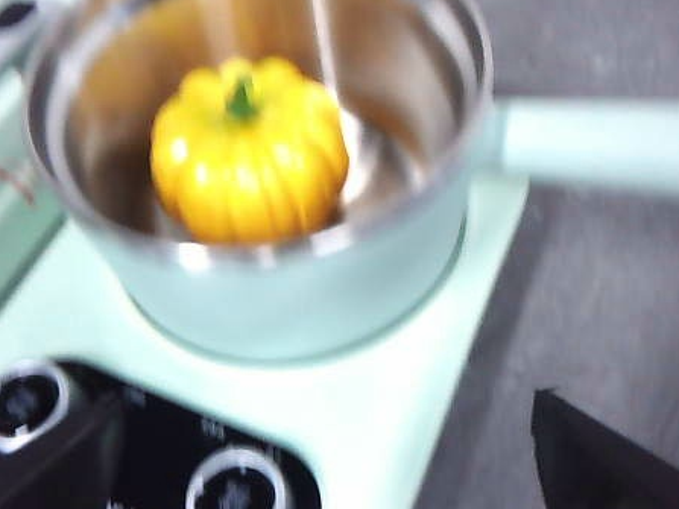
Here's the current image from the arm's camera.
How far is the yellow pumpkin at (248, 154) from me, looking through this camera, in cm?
24.8cm

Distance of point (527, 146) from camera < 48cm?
Yes

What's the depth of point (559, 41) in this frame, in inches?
16.3in

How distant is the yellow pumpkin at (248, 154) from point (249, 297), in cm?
6.3cm

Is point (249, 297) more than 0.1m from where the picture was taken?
Yes

